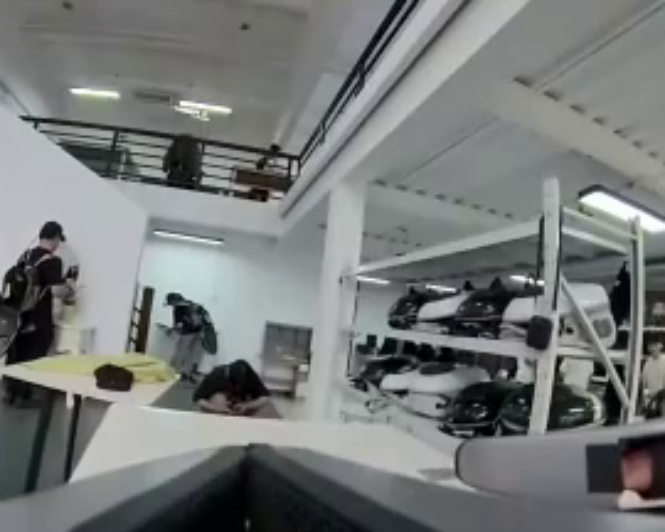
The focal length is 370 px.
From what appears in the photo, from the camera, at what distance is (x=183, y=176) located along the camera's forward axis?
5.103 m

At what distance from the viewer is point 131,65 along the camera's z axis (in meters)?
5.127

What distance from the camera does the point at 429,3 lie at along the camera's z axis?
1693 millimetres

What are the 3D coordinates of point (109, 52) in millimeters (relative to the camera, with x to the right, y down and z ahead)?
(-3513, -3612, 4837)

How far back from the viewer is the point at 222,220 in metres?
5.127

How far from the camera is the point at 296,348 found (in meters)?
5.393

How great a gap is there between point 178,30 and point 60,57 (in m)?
2.299

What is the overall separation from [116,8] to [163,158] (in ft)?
8.065

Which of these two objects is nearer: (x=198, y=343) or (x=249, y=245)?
(x=198, y=343)

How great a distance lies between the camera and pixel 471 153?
2.988 m

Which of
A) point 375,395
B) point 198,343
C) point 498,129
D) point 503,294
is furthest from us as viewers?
point 198,343

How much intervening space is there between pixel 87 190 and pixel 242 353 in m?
3.114

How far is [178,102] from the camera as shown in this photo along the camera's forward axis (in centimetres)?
564.3

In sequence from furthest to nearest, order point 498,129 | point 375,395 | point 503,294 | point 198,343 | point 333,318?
point 198,343 > point 333,318 > point 498,129 > point 375,395 > point 503,294

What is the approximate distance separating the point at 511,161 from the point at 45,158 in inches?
172.57

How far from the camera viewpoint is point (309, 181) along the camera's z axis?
407.5 cm

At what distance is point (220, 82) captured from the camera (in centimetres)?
563.5

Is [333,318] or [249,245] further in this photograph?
[249,245]

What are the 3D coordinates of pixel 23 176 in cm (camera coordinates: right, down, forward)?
(-303.9, -93.4, 280.5)

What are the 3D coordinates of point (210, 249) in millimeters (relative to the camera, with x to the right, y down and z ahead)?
(-1809, -244, 5295)

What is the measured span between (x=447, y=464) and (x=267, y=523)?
0.383 metres

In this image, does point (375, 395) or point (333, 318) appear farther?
point (333, 318)

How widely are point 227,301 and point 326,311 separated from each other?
102.26 inches
